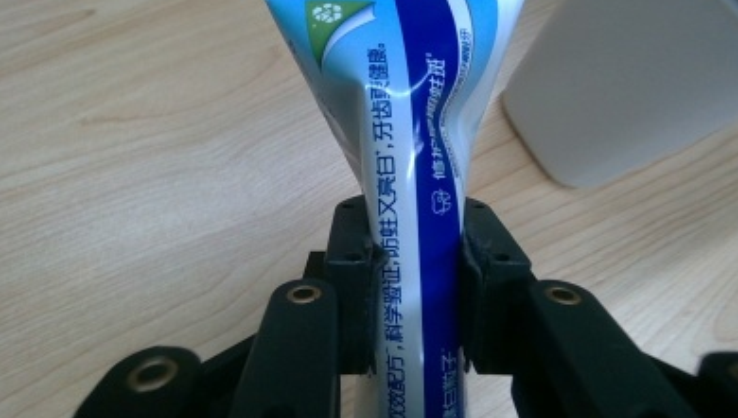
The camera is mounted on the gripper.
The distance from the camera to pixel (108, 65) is 20 centimetres.
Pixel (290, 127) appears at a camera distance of 20 centimetres.
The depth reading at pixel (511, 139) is 21 centimetres.
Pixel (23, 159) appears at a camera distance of 18 centimetres.
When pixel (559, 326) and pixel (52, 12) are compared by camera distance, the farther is pixel (52, 12).
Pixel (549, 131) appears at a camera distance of 18 centimetres.
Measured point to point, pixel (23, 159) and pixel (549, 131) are 24 centimetres apart.
